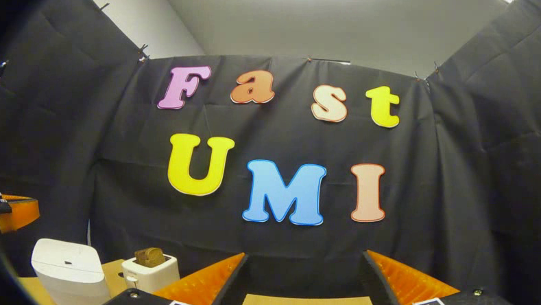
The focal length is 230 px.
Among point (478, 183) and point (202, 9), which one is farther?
point (202, 9)

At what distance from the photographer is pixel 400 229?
823mm

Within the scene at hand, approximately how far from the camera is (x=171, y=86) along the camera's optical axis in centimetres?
115.5

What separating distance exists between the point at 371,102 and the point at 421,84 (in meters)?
0.466

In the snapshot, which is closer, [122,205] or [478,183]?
[478,183]

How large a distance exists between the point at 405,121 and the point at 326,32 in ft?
6.316

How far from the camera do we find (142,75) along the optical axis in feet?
4.032

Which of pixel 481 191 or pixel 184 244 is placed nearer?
pixel 481 191

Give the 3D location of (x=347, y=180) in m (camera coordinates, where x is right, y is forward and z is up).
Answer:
(0.340, 0.936, -0.140)

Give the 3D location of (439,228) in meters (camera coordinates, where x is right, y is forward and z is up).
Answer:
(0.755, 0.728, -0.391)

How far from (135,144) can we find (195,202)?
1.710 feet

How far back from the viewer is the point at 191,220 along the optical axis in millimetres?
941

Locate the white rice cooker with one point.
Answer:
(69, 276)

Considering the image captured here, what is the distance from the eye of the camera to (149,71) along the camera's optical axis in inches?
48.66

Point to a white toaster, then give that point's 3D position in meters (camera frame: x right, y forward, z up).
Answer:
[150,272], at (-0.380, 0.495, -0.389)

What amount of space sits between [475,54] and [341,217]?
1255mm

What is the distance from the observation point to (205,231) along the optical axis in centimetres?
92.0

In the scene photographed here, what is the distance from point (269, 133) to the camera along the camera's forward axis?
1.058 m

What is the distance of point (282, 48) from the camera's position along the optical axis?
269.7 cm
